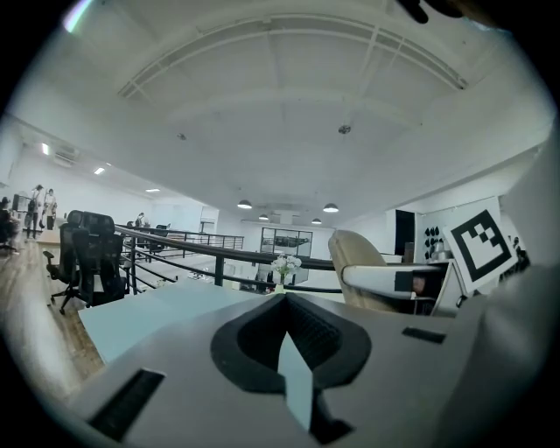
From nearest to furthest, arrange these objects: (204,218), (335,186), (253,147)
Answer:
(253,147)
(335,186)
(204,218)

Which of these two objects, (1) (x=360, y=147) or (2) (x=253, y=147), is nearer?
(1) (x=360, y=147)

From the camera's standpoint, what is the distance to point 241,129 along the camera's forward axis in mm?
2615

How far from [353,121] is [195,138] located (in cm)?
376.7

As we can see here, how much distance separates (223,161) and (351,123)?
3657mm

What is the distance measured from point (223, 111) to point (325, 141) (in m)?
2.37

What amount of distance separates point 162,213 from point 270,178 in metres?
6.17

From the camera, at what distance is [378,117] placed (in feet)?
5.78

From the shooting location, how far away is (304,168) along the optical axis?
3.90m

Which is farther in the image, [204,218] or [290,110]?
[204,218]

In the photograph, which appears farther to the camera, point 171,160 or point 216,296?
point 171,160

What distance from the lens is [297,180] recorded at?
4636 millimetres

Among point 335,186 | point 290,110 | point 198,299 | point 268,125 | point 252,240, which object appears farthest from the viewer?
point 252,240

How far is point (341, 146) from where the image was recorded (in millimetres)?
2783

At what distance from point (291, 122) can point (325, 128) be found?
0.72 meters

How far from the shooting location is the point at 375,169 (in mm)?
3046

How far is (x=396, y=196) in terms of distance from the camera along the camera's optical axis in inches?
103.34

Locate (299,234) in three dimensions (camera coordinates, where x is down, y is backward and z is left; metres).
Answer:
(0.598, -8.047, -1.123)

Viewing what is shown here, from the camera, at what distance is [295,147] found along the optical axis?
3109 millimetres

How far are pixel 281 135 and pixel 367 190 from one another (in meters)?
3.01

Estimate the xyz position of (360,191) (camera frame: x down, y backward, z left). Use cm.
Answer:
(-112.2, -400.2, -264.7)

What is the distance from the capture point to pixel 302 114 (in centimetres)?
214.7

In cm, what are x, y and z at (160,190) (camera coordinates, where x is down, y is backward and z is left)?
(-179.7, -540.1, 635.2)
